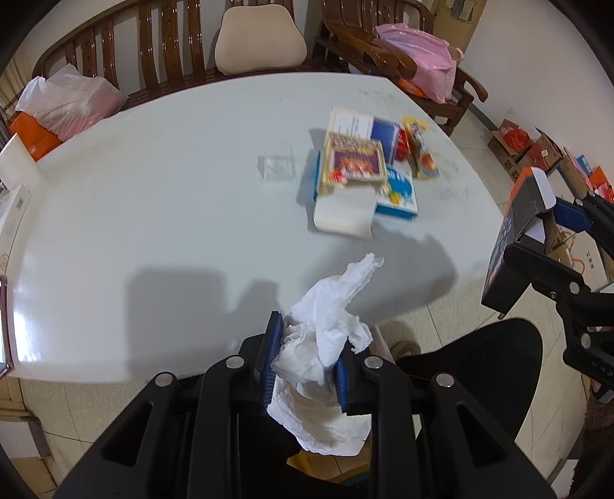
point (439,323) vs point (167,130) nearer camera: point (167,130)
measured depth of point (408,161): 11.2 inches
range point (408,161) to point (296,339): 11.6 inches
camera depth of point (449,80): 29.1 inches
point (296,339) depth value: 3.6 inches
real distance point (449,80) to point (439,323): 44.6 inches
